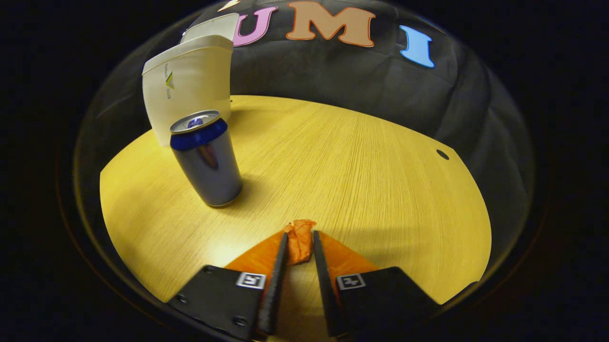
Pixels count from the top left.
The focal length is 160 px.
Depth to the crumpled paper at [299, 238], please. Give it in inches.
5 in
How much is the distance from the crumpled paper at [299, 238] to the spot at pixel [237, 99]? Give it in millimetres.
662 mm
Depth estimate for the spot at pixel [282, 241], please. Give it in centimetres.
12 cm
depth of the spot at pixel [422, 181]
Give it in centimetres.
23 cm
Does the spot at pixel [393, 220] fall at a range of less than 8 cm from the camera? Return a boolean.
false
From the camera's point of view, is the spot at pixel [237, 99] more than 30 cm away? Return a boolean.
true
